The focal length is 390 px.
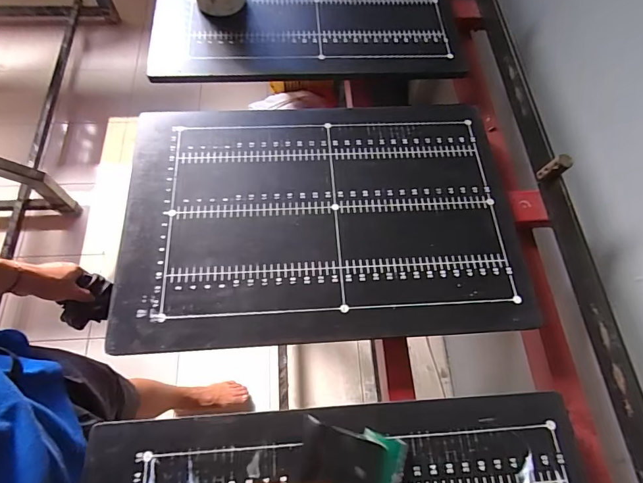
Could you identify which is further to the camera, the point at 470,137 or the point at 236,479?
the point at 470,137

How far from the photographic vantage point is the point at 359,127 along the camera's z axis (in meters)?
0.683

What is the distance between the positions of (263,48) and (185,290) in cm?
51.7

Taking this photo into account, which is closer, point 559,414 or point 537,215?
point 559,414

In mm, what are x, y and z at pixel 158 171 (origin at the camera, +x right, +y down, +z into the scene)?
(-265, -115, 625)

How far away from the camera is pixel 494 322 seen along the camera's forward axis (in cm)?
55.6

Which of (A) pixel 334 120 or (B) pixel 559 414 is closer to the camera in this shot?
(B) pixel 559 414

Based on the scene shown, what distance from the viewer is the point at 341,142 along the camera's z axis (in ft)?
2.149

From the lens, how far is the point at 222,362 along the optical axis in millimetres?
1257

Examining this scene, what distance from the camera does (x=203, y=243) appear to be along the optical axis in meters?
0.571

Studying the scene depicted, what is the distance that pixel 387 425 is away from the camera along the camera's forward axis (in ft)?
1.616

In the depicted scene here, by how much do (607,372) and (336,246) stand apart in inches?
16.00

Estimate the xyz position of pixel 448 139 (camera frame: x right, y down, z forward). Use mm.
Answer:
(223, -180, 675)

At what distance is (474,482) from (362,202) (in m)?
0.397

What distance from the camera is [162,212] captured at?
0.590 meters

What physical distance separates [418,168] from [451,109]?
154 millimetres

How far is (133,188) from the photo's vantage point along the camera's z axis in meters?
0.600

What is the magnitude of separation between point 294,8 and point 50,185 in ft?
3.669

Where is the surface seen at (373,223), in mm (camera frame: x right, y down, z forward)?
(81, -29, 605)

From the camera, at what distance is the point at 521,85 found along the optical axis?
2.345 feet

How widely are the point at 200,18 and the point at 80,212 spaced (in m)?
1.169

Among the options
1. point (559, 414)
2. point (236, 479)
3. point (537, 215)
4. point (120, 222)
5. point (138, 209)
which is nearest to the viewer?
point (236, 479)

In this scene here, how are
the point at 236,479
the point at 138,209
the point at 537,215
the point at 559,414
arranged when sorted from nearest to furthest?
the point at 236,479
the point at 559,414
the point at 138,209
the point at 537,215
